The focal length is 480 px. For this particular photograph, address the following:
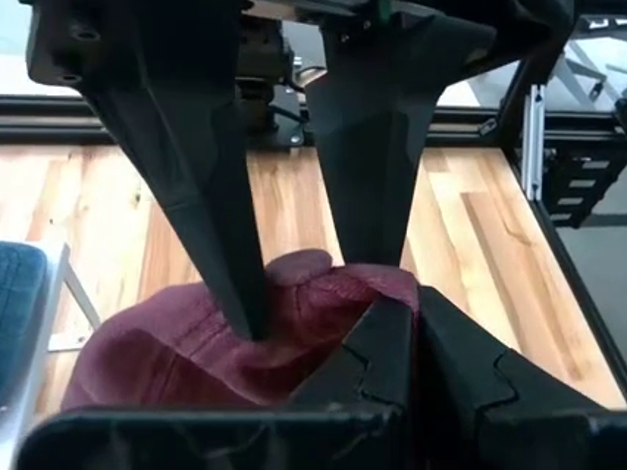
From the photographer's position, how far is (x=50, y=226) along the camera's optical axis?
0.548m

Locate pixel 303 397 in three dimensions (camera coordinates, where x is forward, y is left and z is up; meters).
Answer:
(0.061, 0.001, -0.021)

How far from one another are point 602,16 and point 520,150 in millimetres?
1768

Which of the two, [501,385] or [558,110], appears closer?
[501,385]

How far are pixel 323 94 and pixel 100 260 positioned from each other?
43.9 centimetres

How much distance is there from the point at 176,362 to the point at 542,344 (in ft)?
1.564

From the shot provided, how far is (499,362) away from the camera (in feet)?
0.219

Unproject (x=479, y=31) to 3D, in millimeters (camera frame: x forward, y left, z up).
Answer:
(129, -47, 57)

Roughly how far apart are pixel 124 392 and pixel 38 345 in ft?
0.742

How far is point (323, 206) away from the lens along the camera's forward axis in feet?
1.972

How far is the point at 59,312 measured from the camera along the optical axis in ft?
1.577

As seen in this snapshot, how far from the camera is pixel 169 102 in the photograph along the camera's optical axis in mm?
94

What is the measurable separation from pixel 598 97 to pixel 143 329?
9.873 ft

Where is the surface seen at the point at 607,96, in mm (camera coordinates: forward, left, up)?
(2580, -1707, 809)

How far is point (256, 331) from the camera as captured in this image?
0.369 feet

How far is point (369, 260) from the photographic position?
133mm

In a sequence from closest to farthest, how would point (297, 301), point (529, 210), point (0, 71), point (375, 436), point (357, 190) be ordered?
1. point (375, 436)
2. point (297, 301)
3. point (357, 190)
4. point (529, 210)
5. point (0, 71)

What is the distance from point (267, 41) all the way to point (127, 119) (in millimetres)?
482

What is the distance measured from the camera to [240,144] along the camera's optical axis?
10.3cm

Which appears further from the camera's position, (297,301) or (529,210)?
(529,210)

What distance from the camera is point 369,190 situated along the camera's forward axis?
13.5 cm

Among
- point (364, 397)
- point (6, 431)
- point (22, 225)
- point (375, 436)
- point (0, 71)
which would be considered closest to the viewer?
point (375, 436)

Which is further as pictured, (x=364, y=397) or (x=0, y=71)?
(x=0, y=71)
